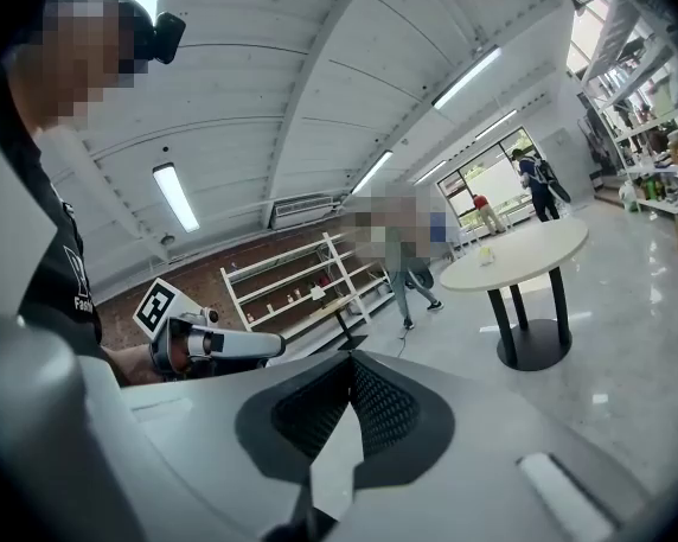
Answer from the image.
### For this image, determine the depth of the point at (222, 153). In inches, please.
66.7 inches.

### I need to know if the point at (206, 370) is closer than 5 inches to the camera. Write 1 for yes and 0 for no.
0

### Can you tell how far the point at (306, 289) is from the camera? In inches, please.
151.1 inches.

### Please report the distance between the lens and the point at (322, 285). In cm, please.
366.9 centimetres.

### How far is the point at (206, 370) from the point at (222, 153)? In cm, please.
246.3 centimetres.

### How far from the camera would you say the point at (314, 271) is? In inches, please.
158.1 inches.

